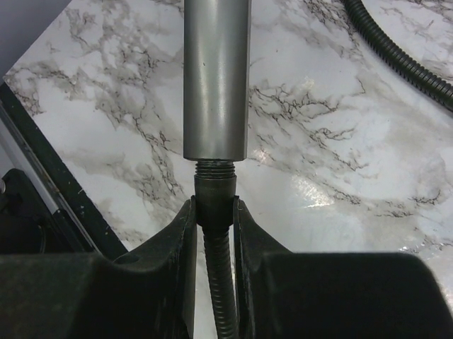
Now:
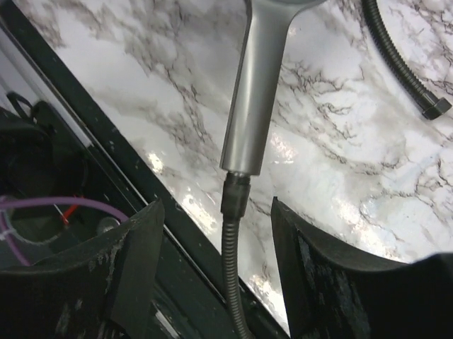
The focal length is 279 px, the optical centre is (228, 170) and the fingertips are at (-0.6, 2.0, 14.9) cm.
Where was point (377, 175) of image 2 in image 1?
[411, 216]
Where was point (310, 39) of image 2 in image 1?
[289, 59]
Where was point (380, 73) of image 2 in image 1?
[386, 82]
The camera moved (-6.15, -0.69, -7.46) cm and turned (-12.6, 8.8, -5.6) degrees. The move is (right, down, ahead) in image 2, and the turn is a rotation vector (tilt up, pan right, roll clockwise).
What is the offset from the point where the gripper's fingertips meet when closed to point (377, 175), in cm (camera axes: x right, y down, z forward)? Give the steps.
Same point in image 1: (411, 216)
Lens distortion: small
Corrected for the turn = (411, 216) rotated by (12.6, -8.8, 5.6) degrees = (351, 167)
Shift in x = 351 − 377 = -26 px
Pixels from centre = 351 − 228 = 123 px
Depth = (focal length × move right − pixels from centre × move ahead) / shift = (279 × (-6.15) − 123 × (-7.46)) / (-26) = (-1715.85 − (-917.58)) / (-26) = -798.27 / (-26) = 30.7 cm
Right of the camera ≈ 16.5 cm
Down from the camera ≈ 0.5 cm
Offset = (right, down, depth) − fingertips = (16.5, 0.5, 30.7) − (-0.6, 2.0, 14.9) = (17.1, -1.5, 15.8) cm
Between the fingers? no
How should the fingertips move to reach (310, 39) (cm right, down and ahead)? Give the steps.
Same point in image 1: (289, 59)
Lens distortion: small
Corrected for the turn = (289, 59) rotated by (12.6, -8.8, 5.6) degrees = (264, -11)
Shift in y = -11 − 39 = -50 px
Pixels from centre = -11 − 170 = -181 px
Depth = (focal length × move down − pixels from centre × move ahead) / shift = (279 × (-0.69) − (-181) × (-7.46)) / (-50) = (-192.51 − 1350.26) / (-50) = -1542.77 / (-50) = 30.9 cm
Right of the camera ≈ 9.1 cm
Down from the camera ≈ -14.7 cm
Offset = (right, down, depth) − fingertips = (9.1, -14.7, 30.9) − (-0.6, 2.0, 14.9) = (9.7, -16.7, 16.0) cm
Between the fingers? no
